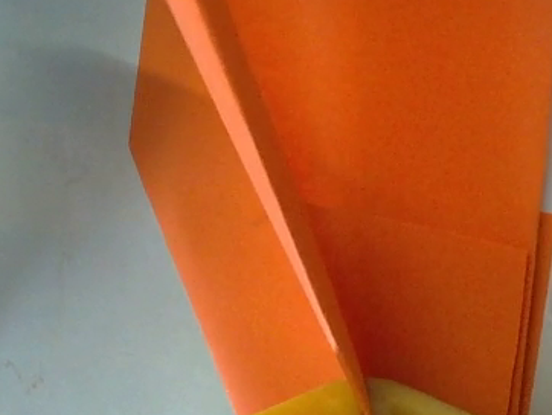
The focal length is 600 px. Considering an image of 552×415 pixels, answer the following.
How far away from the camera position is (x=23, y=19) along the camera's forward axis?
0.19m

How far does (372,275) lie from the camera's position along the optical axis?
0.10 meters

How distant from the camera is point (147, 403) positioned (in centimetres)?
13.9

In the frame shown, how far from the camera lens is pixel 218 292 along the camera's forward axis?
0.405 feet

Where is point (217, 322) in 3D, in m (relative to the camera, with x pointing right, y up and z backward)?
(-0.011, -0.023, -0.123)

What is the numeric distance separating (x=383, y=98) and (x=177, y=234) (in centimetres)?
5.8

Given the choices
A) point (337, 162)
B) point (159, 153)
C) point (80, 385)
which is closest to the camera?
point (337, 162)

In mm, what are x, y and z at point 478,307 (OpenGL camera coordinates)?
(29, -14, -84)

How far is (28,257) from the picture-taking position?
0.588 ft

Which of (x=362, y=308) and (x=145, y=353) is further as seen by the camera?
(x=145, y=353)

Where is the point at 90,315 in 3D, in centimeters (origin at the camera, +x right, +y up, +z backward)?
(-4.5, -2.7, -15.6)

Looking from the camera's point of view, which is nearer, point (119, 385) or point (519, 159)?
point (519, 159)

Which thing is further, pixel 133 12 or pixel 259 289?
pixel 133 12

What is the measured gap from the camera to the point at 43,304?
0.566 feet

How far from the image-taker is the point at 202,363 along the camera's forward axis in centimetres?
12.6

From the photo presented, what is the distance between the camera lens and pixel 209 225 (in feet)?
0.41

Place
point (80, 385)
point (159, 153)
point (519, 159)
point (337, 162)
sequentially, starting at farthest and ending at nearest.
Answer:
point (80, 385)
point (159, 153)
point (337, 162)
point (519, 159)

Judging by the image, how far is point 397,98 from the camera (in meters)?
0.09

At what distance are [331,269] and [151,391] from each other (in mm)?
60

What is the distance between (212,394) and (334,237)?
0.05m

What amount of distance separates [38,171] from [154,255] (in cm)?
5.8
